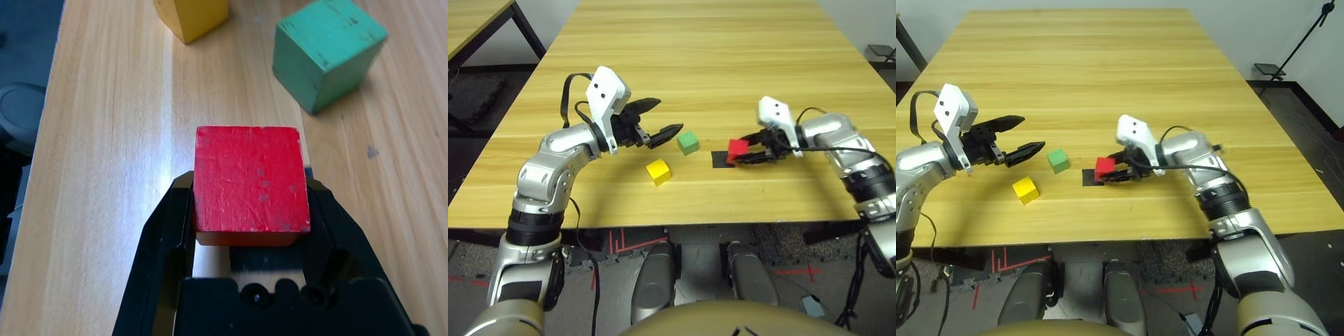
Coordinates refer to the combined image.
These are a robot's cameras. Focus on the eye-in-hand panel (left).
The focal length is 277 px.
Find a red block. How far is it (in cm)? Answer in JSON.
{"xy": [251, 180], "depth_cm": 11.0}
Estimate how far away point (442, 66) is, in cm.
17.4
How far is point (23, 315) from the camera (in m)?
0.14
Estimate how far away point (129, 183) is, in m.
0.17
